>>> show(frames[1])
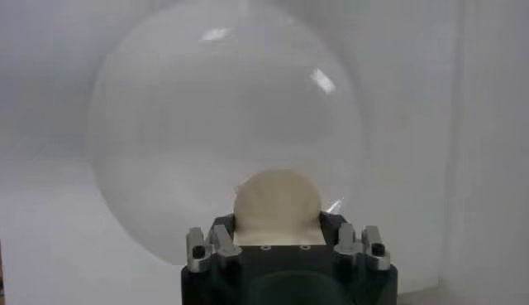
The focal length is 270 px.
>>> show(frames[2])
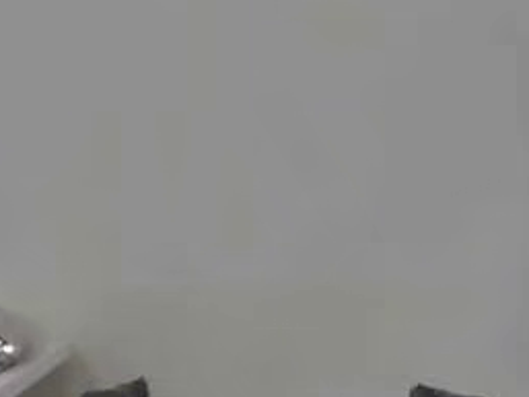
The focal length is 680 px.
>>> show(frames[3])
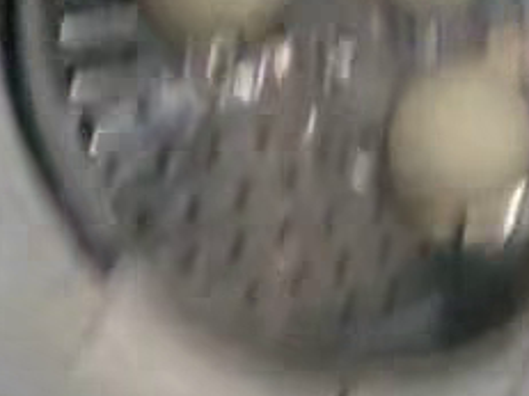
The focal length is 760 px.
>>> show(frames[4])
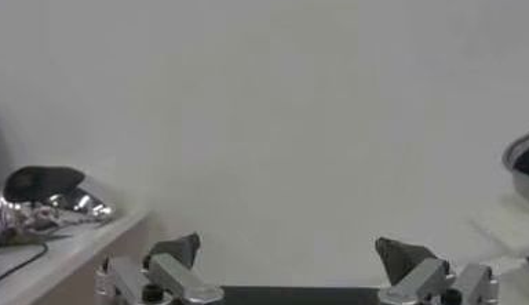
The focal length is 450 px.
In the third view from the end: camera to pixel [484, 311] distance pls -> 0.652 m
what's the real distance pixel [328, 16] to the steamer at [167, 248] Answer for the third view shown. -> 0.132 m
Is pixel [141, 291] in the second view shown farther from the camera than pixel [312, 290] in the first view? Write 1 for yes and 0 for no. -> 1
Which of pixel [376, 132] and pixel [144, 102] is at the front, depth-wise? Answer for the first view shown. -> pixel [144, 102]
